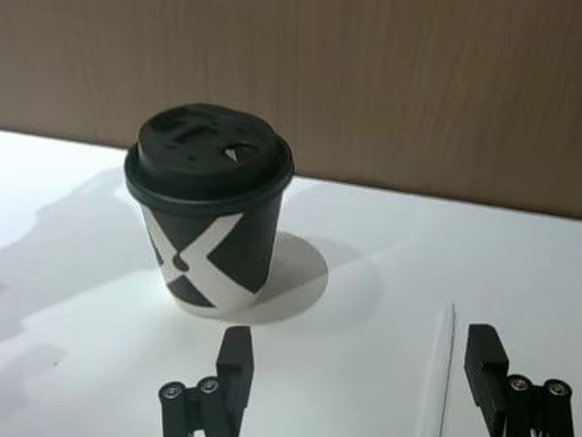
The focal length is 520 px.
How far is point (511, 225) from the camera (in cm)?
41.7
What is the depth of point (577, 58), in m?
0.359
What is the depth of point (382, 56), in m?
0.382
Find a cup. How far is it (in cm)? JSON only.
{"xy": [209, 170], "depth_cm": 25.4}
